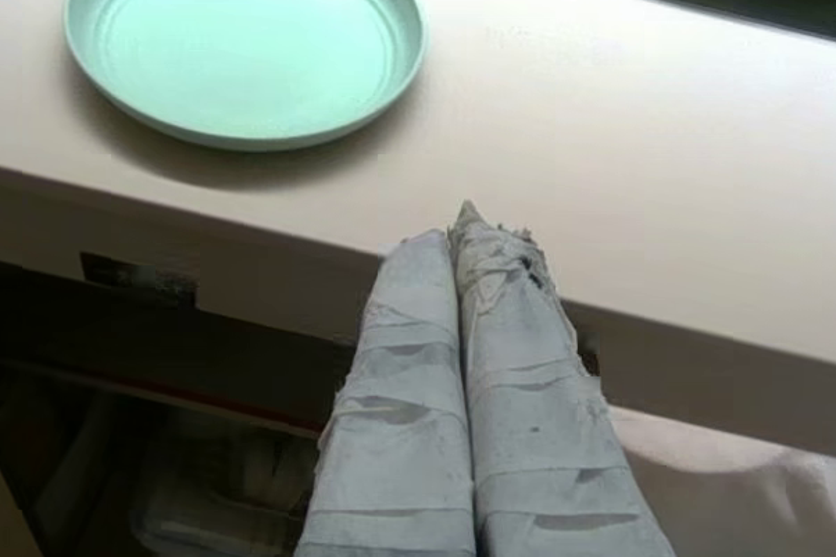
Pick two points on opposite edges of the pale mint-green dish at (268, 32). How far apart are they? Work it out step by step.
Actual size ≈ 19.9 cm
Opposite edges: (65, 32), (424, 32)
Size in the image = 424 − 65 = 359 px
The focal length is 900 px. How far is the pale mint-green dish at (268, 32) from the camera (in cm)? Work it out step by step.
Distance from the camera = focal length × actual size ÷ size in the image = 900 × 19.9 ÷ 359 = 49.9 cm
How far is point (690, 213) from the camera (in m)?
0.496
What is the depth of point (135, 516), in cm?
98.8
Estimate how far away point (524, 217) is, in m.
0.475
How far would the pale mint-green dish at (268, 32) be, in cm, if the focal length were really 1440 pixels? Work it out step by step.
Distance from the camera = focal length × actual size ÷ size in the image = 1440 × 19.9 ÷ 359 = 79.8 cm
